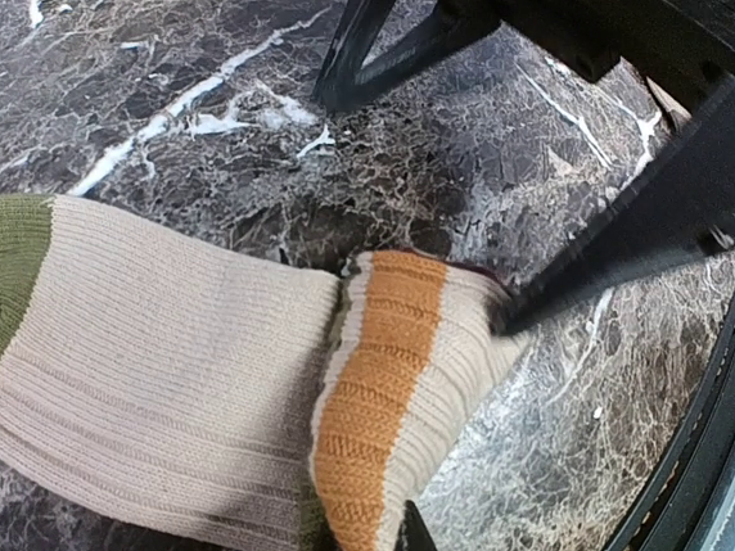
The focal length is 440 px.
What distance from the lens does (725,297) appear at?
0.649 feet

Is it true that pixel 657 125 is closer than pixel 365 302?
No

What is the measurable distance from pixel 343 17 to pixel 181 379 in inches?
4.62

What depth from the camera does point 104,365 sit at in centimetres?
9.5

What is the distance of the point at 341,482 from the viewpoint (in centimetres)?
7.5

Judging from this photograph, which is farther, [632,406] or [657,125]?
[657,125]

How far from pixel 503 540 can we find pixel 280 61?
0.610ft

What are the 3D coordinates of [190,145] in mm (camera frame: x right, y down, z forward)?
(-57, -42, 131)

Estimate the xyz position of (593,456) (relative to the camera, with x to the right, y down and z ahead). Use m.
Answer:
(0.082, 0.065, 0.136)

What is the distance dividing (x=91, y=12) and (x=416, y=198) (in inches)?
6.27

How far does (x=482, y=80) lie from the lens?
186 mm

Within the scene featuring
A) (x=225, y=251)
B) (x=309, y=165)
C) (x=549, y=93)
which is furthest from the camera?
(x=549, y=93)

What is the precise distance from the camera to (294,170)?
139 millimetres

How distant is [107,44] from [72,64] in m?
0.016

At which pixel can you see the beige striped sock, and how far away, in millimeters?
(156, 376), 98 millimeters

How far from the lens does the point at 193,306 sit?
0.107 meters

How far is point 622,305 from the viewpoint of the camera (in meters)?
0.165

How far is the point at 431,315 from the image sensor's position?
0.094m
